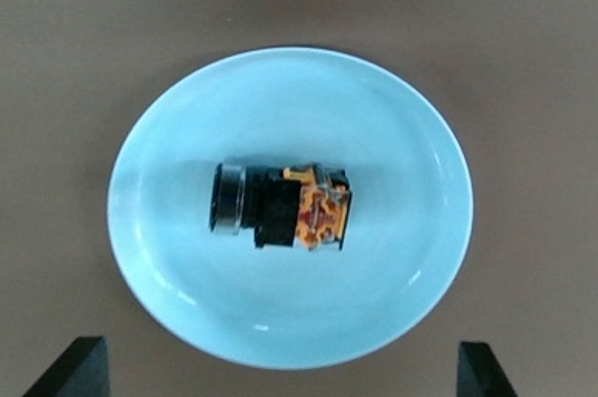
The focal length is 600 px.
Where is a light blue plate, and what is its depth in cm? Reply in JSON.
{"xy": [273, 306], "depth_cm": 34.3}
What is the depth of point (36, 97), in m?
0.290
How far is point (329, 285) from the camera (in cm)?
34.0
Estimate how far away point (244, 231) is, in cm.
32.2
